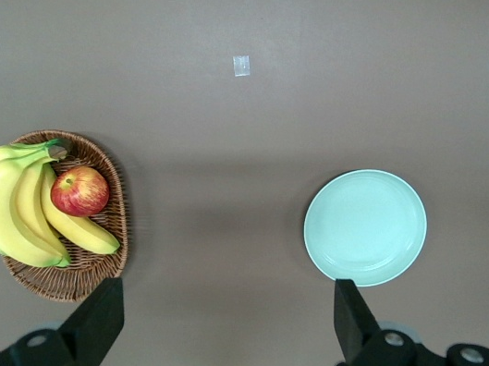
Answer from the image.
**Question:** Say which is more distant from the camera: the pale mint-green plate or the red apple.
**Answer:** pale mint-green plate

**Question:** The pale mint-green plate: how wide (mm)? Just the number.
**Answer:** 195

